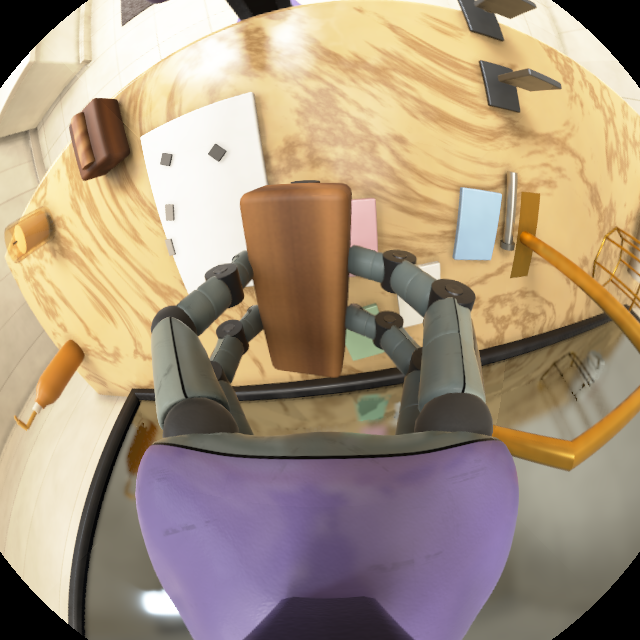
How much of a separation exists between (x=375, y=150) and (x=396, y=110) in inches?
2.02

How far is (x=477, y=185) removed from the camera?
0.20 meters

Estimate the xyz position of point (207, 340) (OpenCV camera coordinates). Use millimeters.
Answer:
(-180, 33, 351)

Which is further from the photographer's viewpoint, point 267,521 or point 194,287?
point 194,287

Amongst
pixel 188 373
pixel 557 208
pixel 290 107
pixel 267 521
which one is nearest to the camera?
pixel 267 521

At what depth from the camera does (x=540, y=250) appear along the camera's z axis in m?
0.20

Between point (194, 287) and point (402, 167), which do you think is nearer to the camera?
point (402, 167)

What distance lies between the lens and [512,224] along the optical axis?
0.21m

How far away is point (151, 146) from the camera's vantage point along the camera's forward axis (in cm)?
16.5

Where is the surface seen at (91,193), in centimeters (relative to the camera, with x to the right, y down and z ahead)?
(-32.0, -17.7, 18.8)

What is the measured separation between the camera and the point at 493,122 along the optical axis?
0.15 m

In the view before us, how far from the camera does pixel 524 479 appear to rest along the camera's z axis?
18.4 cm

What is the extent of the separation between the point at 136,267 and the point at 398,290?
0.35 metres

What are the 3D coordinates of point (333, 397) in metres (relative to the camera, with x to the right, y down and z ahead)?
(0.023, 0.130, 0.384)

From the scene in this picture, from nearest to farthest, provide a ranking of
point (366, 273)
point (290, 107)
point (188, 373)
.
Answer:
point (188, 373) < point (366, 273) < point (290, 107)

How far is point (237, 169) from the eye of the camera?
0.640 feet

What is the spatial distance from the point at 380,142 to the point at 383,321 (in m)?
0.19

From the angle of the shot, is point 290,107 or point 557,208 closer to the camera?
point 290,107

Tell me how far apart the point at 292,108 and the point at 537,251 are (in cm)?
32.3

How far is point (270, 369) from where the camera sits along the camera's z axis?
15.33 inches

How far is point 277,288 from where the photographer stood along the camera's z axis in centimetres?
12.0

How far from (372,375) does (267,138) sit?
363 mm

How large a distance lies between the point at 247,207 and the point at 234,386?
397 mm
